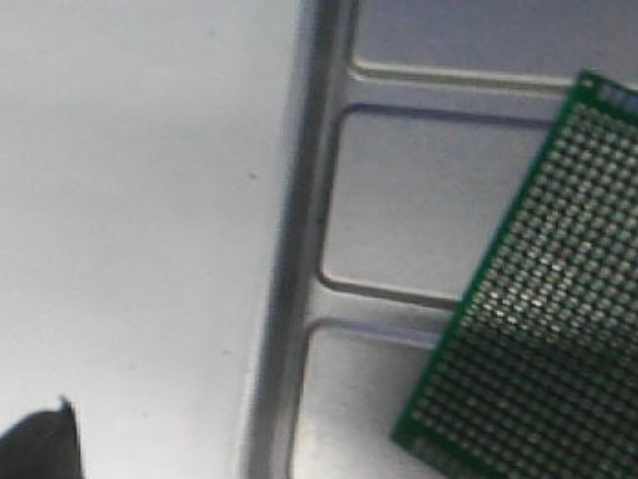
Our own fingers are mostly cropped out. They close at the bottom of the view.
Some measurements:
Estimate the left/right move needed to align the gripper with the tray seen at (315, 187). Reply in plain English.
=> About 0.4 inches to the left, I think.
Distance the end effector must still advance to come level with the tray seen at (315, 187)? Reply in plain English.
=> 3.1 inches or so.
